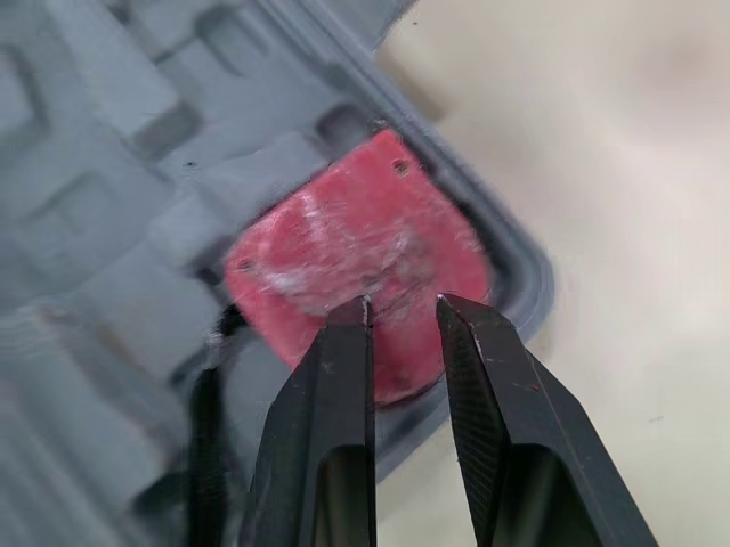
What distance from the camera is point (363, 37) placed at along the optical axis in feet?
0.380

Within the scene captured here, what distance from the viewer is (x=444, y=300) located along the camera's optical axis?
97 millimetres

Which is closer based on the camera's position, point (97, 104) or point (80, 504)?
point (80, 504)

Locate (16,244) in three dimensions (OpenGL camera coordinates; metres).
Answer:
(-0.094, 0.008, -0.118)

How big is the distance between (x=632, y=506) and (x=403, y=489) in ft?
0.199

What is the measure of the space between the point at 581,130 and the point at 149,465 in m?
0.145

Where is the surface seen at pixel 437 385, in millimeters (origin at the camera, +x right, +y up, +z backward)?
(17, -27, -108)

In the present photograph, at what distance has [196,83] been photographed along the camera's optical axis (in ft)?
0.413

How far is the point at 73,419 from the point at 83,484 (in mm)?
15

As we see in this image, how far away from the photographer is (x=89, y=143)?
0.123m

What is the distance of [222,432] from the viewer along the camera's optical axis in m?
0.112

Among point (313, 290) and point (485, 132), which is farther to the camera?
point (485, 132)

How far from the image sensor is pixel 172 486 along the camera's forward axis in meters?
0.105

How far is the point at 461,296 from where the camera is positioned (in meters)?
0.104

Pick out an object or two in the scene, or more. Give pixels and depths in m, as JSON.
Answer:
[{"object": "square red tape measure", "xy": [343, 244], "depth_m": 0.105}]

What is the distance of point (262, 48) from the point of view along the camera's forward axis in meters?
0.128

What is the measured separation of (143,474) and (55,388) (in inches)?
1.18
